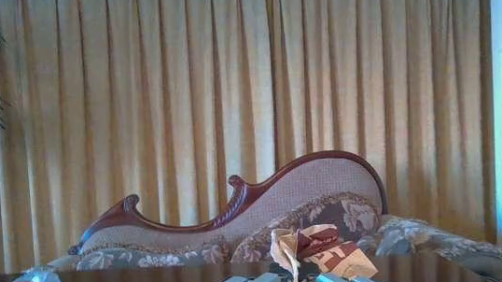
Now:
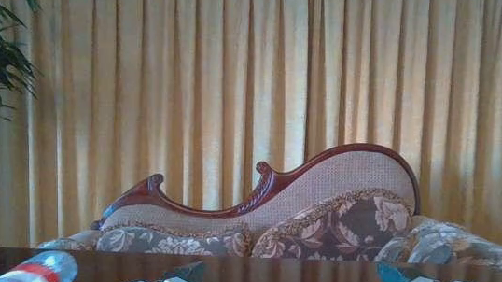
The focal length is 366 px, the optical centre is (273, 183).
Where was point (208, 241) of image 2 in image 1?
[187, 256]
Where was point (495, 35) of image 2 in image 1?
[444, 42]
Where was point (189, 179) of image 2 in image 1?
[165, 198]
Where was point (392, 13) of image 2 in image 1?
[347, 26]
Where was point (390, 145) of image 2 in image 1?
[356, 150]
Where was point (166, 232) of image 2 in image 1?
[145, 250]
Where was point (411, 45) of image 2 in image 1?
[367, 55]
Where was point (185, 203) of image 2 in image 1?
[162, 221]
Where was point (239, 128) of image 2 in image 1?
[210, 144]
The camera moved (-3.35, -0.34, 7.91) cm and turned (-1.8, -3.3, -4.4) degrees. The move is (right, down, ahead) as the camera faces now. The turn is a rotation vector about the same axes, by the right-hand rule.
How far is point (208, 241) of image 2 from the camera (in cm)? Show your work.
Same point in image 1: (187, 256)
Lens distortion: small
Corrected for the turn = (187, 256) rotated by (1.8, 3.3, 4.4) degrees = (205, 237)
Shift in y = 237 - 241 = -4 px, too small to triangulate
Estimated depth ~ 169.5 cm
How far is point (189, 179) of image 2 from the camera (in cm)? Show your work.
Same point in image 1: (165, 198)
Lens distortion: small
Corrected for the turn = (165, 198) rotated by (1.8, 3.3, 4.4) degrees = (187, 179)
Shift in x = 187 - 189 = -2 px, too small to triangulate
Estimated depth ~ 246.6 cm
